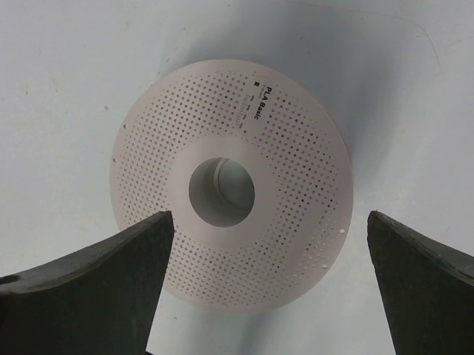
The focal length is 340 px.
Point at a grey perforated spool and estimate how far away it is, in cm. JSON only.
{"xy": [217, 110], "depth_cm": 25.0}
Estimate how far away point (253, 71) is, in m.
0.240
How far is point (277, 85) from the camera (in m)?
0.238
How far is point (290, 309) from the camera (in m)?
0.332
